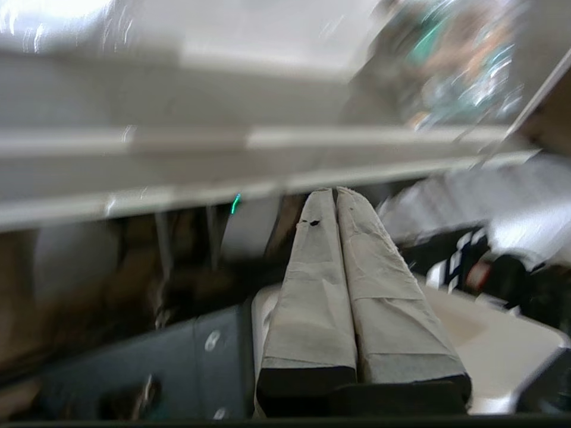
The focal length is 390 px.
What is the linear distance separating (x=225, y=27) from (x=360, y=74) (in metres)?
0.263

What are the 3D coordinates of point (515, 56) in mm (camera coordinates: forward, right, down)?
(696, 425, -290)

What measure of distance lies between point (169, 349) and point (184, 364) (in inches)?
0.99

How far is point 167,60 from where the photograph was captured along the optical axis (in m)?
0.459

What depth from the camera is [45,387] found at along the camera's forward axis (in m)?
0.309

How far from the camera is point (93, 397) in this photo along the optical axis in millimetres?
331

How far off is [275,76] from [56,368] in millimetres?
421

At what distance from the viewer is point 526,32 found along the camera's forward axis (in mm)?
678

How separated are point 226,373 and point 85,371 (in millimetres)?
141

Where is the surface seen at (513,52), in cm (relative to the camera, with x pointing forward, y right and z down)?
(69.9, 42.2, -29.9)

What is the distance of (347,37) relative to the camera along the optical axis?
22.88 inches

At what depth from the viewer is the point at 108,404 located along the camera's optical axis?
1.115ft

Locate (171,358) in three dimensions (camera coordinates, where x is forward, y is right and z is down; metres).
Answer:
(0.367, -0.108, 0.137)

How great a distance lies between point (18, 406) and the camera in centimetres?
30.2

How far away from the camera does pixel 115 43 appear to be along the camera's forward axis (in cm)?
42.0

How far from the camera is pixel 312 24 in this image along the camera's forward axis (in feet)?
1.754
